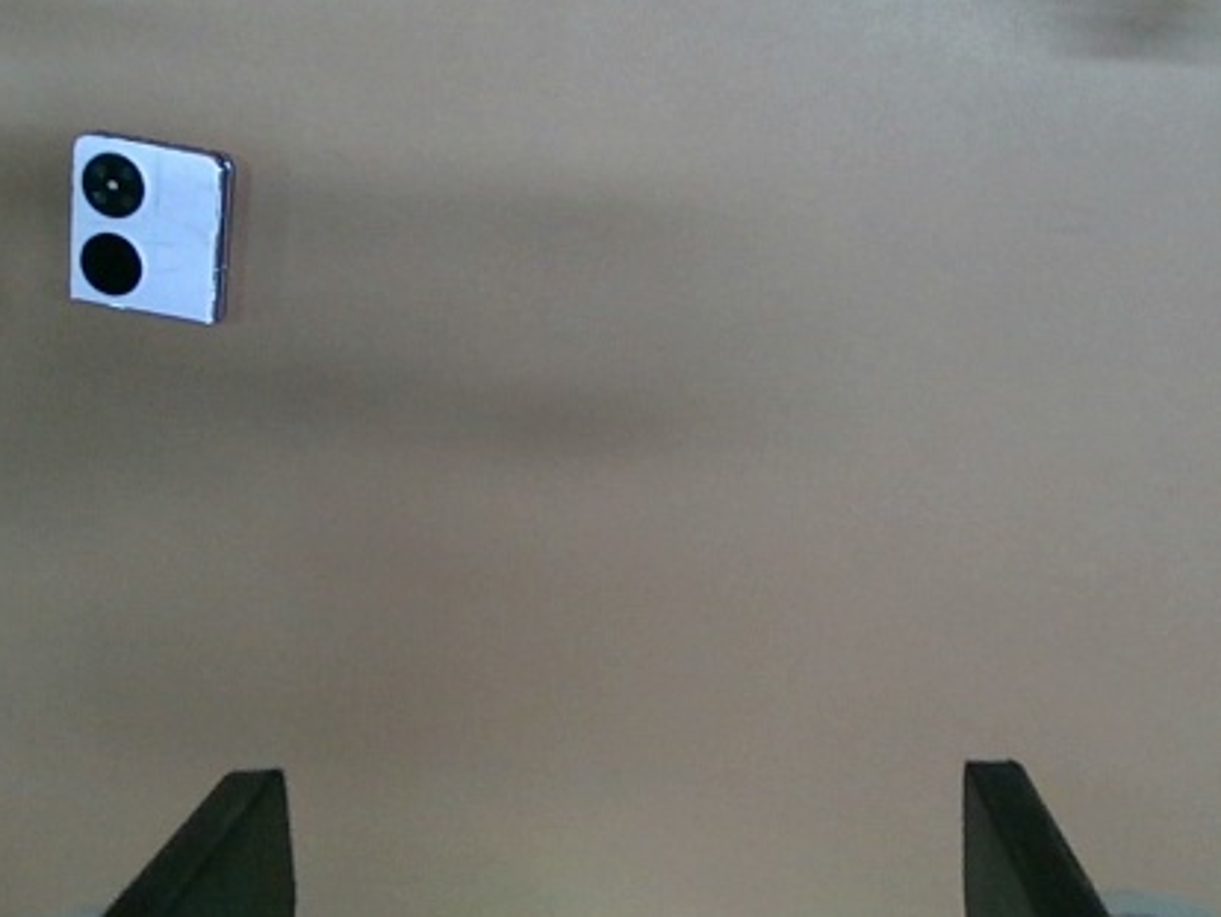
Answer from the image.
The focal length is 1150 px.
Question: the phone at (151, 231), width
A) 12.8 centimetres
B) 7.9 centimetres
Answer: B

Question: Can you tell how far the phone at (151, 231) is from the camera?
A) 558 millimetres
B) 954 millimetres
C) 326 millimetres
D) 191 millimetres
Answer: A

